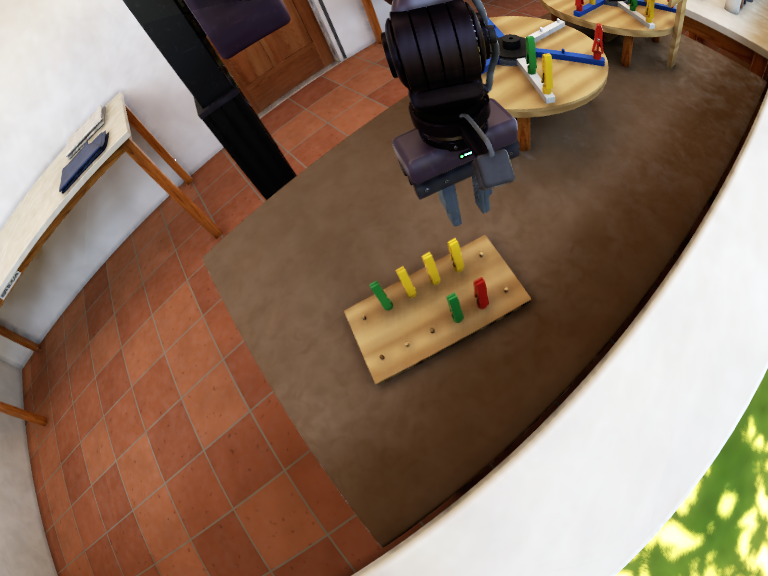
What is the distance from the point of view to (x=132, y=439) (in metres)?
1.503

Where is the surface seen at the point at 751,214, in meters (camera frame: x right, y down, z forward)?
(0.350, -0.070, 0.239)

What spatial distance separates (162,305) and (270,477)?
44.80 inches

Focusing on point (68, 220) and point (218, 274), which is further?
point (68, 220)

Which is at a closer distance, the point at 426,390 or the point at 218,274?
the point at 426,390

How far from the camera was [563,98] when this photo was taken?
52.1cm

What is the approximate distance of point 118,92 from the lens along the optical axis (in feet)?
5.369

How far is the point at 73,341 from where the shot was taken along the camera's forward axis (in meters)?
1.985

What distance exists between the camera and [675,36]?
0.566m

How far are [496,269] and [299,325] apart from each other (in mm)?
322

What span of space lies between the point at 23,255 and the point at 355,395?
1.720 meters

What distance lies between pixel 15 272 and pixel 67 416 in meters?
1.039

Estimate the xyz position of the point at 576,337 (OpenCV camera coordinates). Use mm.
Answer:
(264, 68, 477)

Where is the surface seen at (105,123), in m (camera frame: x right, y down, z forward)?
(-1.386, -0.819, 1.425)

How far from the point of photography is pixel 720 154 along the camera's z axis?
518mm

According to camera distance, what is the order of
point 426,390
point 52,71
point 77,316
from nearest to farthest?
point 426,390, point 52,71, point 77,316

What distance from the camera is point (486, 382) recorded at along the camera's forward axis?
488 mm

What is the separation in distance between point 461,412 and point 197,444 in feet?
4.524

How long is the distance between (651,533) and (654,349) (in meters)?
0.133

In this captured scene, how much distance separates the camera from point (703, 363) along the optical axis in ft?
0.690

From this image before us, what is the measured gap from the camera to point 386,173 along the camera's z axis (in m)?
0.710

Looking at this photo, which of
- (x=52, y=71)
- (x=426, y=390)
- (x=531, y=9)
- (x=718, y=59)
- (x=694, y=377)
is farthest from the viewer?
(x=531, y=9)
